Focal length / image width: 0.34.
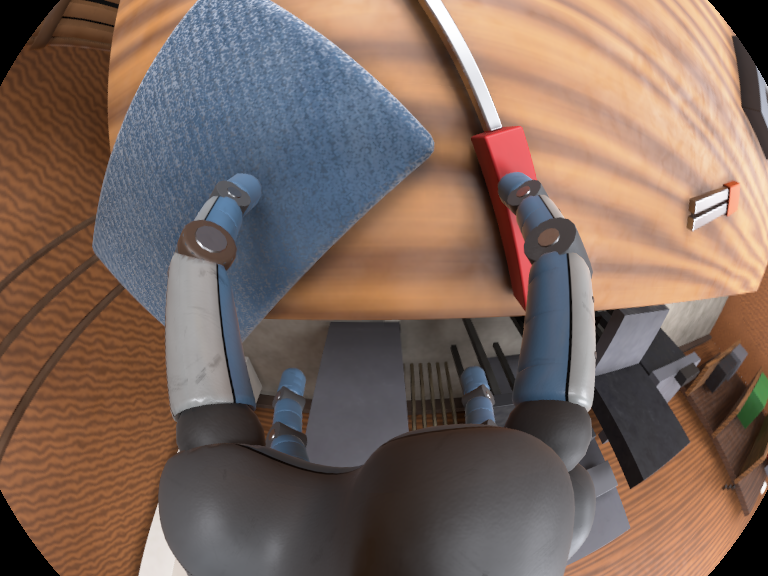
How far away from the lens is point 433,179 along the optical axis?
16.6 cm

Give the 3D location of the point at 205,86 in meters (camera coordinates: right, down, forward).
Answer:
(-0.115, -0.130, 0.105)

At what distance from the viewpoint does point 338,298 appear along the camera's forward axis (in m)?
0.215

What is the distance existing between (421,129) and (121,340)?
1275mm

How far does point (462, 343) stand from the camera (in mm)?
1395

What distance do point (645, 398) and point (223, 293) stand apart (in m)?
1.377

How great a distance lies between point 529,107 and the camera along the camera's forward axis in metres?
0.134

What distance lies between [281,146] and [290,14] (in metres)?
0.093

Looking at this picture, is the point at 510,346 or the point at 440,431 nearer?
the point at 440,431

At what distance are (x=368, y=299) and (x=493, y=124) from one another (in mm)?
161

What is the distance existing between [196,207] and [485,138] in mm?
197

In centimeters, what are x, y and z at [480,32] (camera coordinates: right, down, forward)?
(6.5, -17.2, 10.7)

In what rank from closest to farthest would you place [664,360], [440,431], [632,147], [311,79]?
[440,431], [311,79], [632,147], [664,360]

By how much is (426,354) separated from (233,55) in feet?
4.826

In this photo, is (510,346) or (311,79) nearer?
(311,79)

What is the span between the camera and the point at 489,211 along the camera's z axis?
0.177 metres

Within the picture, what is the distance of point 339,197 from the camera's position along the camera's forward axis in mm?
151

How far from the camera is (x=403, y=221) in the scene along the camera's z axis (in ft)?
0.596

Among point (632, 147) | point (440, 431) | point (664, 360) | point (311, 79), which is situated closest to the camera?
point (440, 431)

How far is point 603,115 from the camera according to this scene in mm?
127

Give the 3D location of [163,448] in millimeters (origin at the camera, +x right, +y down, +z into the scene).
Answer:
(-1084, 789, 782)

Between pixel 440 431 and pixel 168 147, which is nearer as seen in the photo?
pixel 440 431

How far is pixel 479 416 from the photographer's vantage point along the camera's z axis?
0.510ft
